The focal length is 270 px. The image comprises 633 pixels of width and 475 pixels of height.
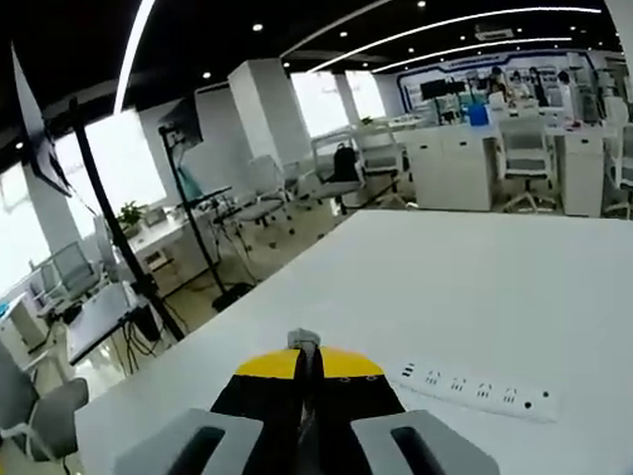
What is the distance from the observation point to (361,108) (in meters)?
5.439

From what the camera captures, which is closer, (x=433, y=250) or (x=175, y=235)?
(x=433, y=250)

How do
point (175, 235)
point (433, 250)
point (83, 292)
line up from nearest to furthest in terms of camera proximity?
point (433, 250)
point (175, 235)
point (83, 292)

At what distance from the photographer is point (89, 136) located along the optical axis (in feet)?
9.624

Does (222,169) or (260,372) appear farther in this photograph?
(222,169)

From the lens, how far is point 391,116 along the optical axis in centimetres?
546.9

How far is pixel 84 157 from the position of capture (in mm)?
523

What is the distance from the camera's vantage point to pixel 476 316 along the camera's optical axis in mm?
401

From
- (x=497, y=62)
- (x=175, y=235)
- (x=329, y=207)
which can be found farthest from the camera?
(x=497, y=62)

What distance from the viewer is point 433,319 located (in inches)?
17.22

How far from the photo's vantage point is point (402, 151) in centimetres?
247.9

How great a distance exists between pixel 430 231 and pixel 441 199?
6.481ft

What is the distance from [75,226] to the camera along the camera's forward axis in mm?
2848

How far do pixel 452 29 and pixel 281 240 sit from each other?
5.561m

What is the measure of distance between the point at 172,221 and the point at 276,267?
1.074 m

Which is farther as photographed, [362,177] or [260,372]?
[362,177]

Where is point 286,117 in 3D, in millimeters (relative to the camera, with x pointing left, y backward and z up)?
(487, -4210, 2051)

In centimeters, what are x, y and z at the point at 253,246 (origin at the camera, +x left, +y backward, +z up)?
(75.4, -311.7, -11.4)

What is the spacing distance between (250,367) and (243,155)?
5.065 metres

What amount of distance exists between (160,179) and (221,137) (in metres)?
1.359

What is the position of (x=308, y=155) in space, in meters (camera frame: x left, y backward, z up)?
(0.134, -4.537, 1.448)

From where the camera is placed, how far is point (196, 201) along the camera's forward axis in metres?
1.639

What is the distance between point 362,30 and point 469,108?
9.041 ft
